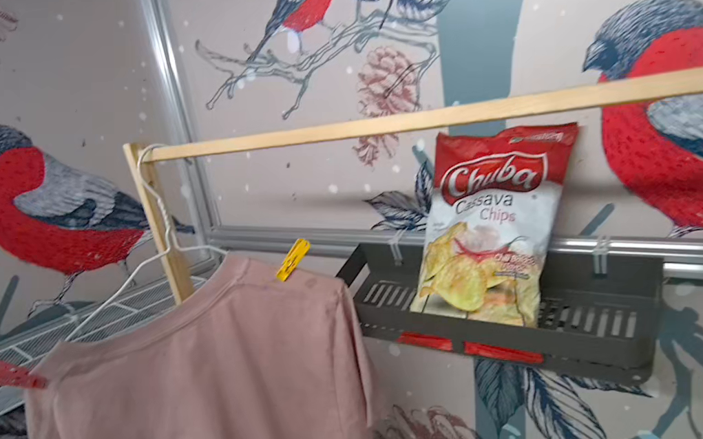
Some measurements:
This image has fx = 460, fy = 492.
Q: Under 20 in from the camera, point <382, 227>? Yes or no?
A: no
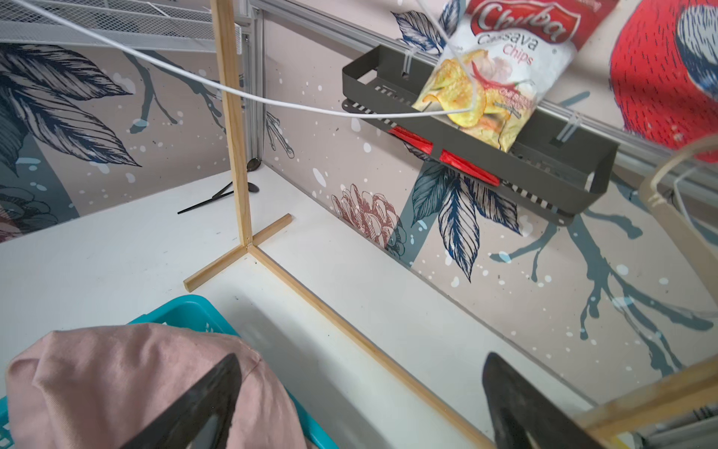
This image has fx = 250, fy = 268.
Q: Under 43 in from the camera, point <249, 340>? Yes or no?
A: yes
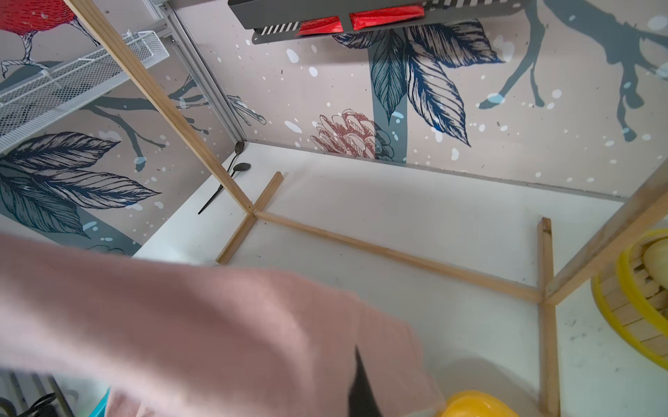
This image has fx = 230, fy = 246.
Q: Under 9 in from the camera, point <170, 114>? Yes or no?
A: no
